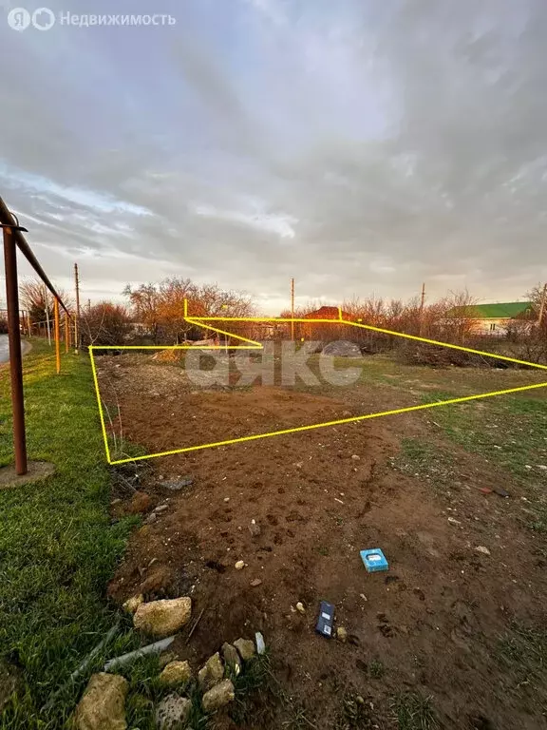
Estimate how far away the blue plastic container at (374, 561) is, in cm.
203.1
